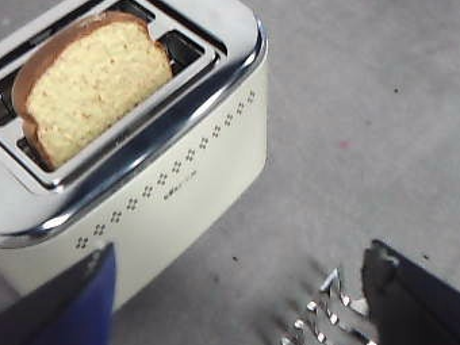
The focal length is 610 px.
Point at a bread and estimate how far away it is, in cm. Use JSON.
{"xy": [100, 66], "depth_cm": 39.2}
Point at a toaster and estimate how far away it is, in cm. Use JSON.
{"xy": [145, 188], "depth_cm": 40.6}
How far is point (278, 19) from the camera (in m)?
0.708
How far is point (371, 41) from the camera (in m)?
0.684
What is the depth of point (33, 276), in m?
0.402
